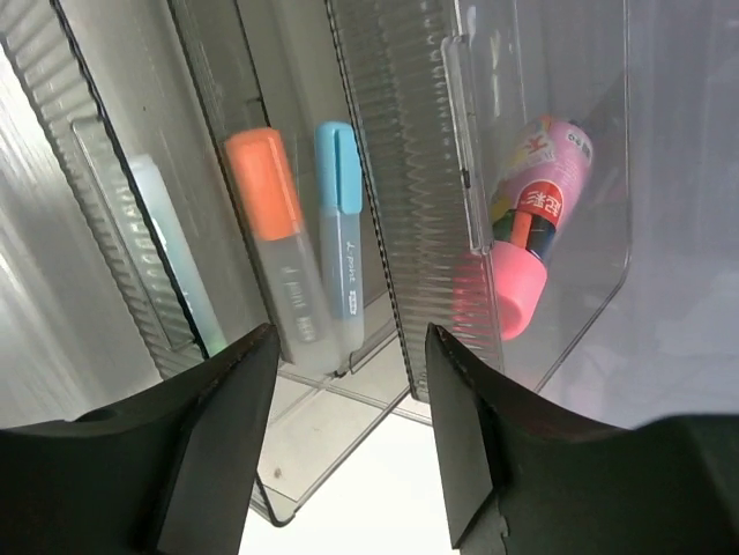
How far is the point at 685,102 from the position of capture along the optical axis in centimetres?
26.6

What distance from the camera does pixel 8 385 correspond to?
18.8 cm

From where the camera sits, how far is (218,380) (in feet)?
0.311

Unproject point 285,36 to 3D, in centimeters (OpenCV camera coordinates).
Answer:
(-5.1, -15.2, 27.5)

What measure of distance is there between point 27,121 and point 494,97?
0.795 ft

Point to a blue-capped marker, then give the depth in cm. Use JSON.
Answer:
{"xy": [341, 209], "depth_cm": 21.8}

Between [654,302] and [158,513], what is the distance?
36.7 centimetres

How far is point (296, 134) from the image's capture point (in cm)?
28.7

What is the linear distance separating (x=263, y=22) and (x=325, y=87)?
55mm

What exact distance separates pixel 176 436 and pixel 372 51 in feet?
0.477

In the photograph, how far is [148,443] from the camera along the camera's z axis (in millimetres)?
63

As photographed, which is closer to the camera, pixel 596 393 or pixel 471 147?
pixel 471 147

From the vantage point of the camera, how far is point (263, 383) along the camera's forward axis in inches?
5.15

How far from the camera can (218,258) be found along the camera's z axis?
25.7cm

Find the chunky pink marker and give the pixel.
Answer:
(525,243)

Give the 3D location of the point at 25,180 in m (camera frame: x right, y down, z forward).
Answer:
(-0.144, -0.043, 0.187)

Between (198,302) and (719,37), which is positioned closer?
(198,302)

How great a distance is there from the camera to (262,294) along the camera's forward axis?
0.281 metres

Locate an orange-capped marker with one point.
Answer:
(270, 220)

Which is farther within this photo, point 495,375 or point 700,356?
point 700,356
